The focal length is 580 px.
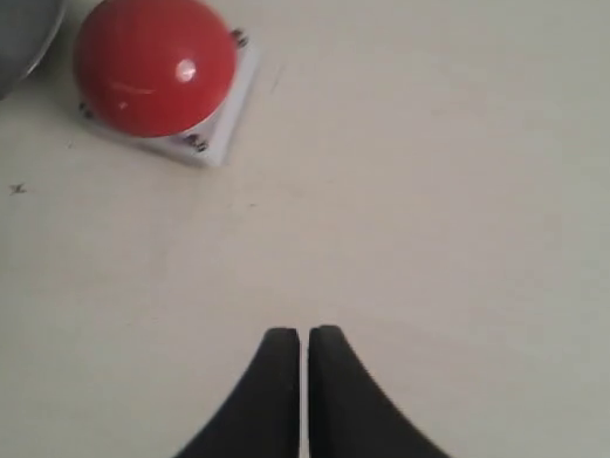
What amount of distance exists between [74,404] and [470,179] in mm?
255

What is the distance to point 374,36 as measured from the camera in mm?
353

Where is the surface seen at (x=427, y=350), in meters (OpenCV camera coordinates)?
(0.065, 0.064, 0.310)

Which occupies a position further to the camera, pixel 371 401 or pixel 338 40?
pixel 338 40

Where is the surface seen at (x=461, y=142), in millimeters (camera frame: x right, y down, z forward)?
(90, -50, 332)

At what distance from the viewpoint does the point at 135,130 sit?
0.311 m

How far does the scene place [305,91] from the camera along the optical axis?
34.9cm

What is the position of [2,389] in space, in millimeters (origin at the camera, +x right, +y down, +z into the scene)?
(-171, 91, 332)

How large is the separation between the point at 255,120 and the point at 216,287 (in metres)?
0.103

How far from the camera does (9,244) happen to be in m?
0.348

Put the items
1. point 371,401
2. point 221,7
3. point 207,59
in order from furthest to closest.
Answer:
point 221,7
point 207,59
point 371,401

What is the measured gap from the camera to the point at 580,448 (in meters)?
0.293

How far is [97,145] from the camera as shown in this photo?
0.355m

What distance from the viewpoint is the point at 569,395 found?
0.298 metres

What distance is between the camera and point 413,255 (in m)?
0.321

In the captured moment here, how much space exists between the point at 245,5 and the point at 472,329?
241mm

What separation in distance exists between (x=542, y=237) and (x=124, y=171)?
0.244 meters

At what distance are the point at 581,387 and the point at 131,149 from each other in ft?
0.925

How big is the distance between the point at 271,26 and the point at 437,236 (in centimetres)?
16.7

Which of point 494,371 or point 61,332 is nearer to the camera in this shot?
point 494,371

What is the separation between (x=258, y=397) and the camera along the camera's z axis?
89 millimetres

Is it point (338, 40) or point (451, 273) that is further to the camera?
point (338, 40)

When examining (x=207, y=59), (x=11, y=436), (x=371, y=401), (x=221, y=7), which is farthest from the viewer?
(x=221, y=7)
